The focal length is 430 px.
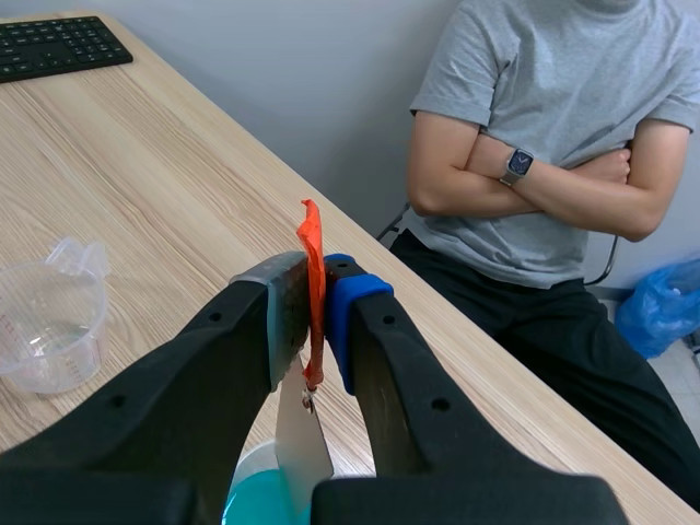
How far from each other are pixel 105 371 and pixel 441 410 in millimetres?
417

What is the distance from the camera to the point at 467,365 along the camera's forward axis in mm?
516

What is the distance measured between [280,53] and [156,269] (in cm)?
55.9

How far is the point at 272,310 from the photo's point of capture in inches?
4.05

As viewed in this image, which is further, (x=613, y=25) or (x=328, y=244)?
(x=613, y=25)

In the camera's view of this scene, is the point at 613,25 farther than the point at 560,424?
Yes

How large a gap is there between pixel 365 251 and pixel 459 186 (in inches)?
9.75

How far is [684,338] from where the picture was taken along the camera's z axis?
1939 millimetres

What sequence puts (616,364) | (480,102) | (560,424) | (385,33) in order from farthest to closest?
(385,33) → (616,364) → (480,102) → (560,424)

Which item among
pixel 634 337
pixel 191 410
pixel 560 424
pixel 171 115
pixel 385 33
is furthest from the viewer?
pixel 634 337

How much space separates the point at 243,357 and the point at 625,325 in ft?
6.674

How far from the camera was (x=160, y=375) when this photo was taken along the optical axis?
0.068m

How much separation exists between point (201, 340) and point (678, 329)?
2056 mm

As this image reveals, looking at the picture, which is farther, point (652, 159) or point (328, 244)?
point (652, 159)

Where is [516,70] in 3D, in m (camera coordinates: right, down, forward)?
(0.259, -0.308, 0.688)

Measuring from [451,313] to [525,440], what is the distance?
17.0cm

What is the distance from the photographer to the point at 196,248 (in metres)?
0.505

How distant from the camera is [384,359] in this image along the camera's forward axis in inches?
3.09

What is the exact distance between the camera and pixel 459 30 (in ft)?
2.261

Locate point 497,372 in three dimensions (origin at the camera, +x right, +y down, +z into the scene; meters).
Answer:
(0.171, 0.137, 0.521)

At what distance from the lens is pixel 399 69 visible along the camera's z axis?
2.903 feet

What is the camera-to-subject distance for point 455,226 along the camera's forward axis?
81.2 cm

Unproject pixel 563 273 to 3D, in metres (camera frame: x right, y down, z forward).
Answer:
(0.417, 0.027, 0.858)
